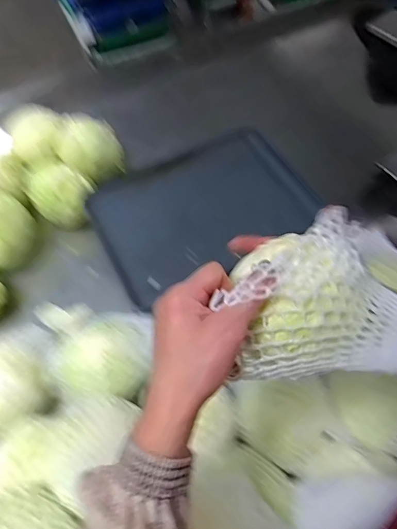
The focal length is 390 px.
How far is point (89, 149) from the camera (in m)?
0.730
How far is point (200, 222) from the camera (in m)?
0.616
